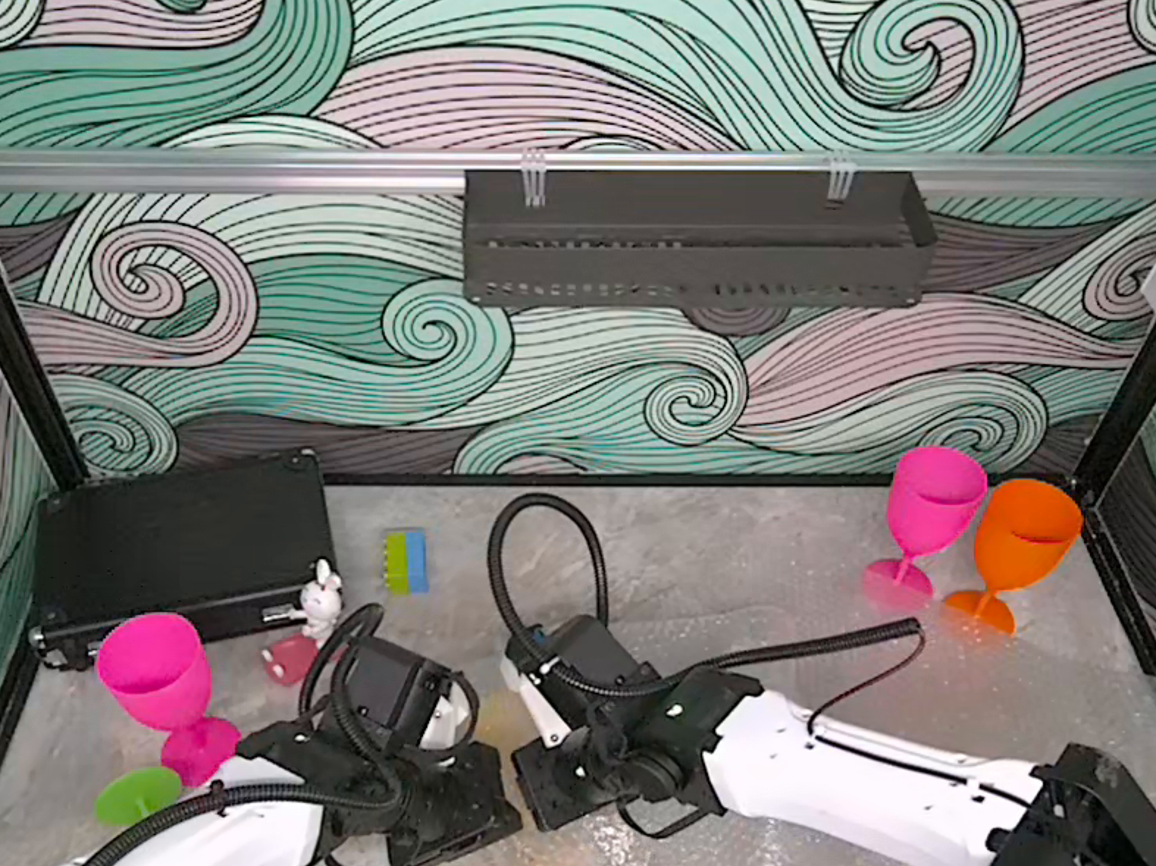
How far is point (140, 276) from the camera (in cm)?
107.9
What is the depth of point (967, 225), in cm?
103.7
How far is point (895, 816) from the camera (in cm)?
53.9
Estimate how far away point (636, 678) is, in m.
0.702
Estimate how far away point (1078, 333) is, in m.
1.134
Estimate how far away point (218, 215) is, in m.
1.024
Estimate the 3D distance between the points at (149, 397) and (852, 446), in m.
0.803
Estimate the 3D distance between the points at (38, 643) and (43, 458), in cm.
28.5
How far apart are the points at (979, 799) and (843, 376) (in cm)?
74.9
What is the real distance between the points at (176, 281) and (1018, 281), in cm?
85.2
